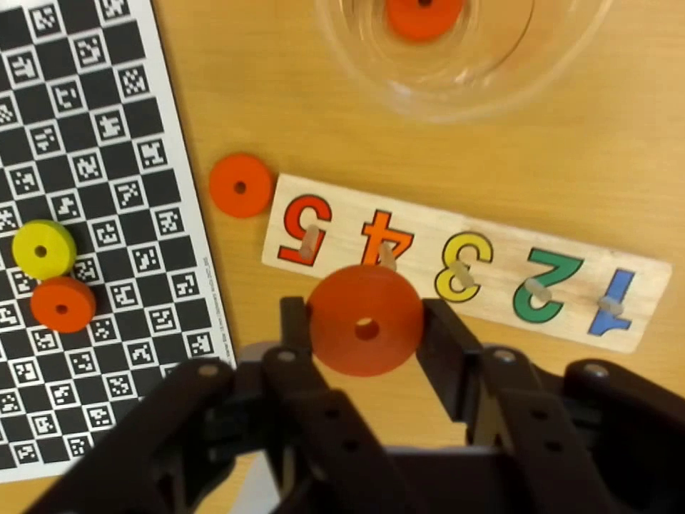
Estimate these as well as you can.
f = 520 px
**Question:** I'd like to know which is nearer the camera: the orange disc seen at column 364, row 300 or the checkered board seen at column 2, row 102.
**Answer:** Between the orange disc seen at column 364, row 300 and the checkered board seen at column 2, row 102, the lens is nearest to the orange disc.

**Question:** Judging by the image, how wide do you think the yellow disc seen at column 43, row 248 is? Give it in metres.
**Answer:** The physical width of the yellow disc seen at column 43, row 248 comes out to 0.038 metres.

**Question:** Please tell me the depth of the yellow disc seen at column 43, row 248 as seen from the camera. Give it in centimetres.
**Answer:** The camera sees the yellow disc seen at column 43, row 248 at a depth of 31.6 centimetres.

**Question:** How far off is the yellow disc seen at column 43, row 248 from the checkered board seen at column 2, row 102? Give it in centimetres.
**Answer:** Measured in 3D, the distance from the checkered board seen at column 2, row 102 to the yellow disc seen at column 43, row 248 is 8.6 centimetres.

